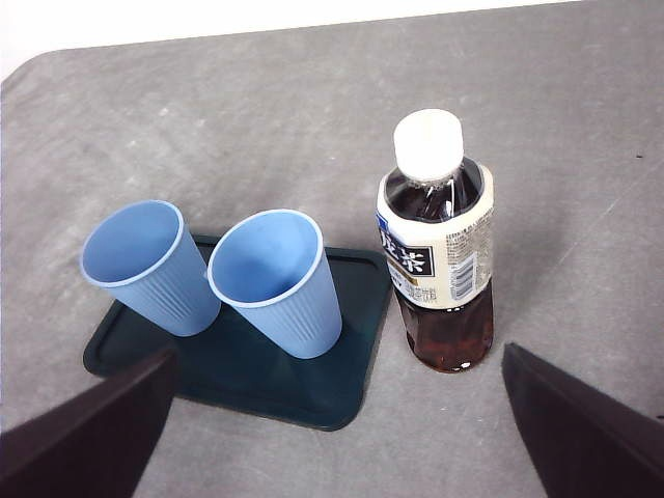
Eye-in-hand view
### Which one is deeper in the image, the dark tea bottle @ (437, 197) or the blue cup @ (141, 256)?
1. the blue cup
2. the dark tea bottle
1.

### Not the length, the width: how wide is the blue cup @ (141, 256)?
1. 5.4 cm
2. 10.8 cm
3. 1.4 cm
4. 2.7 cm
2.

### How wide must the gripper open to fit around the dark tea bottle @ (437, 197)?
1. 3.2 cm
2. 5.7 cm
2.

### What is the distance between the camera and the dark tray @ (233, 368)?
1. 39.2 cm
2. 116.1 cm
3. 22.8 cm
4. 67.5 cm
1.

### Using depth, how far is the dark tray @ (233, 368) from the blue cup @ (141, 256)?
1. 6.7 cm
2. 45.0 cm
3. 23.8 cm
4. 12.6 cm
4.

